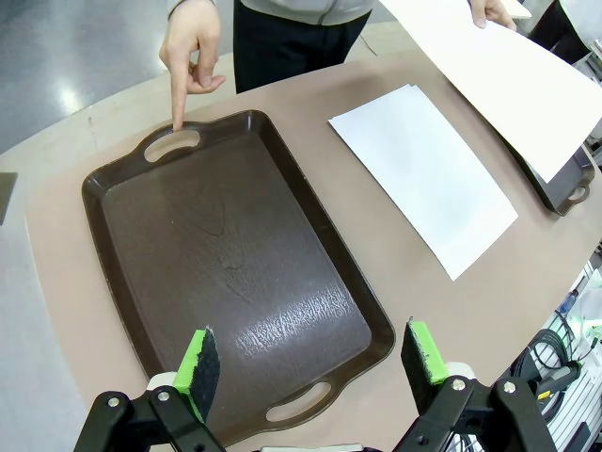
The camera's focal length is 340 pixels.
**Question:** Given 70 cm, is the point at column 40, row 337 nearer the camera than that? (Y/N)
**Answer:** N

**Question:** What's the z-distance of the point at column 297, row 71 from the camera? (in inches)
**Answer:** Roughly 28.3 in from the viewpoint.

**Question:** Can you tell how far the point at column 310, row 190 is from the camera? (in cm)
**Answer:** It's roughly 44.3 cm from the lens.

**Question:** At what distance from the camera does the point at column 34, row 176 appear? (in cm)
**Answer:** The point at column 34, row 176 sits about 129.1 cm away.

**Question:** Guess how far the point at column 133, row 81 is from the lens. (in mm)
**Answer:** Estimated at 1560 mm.

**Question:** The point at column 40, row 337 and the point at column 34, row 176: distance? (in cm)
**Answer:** Just about 77.3 cm.

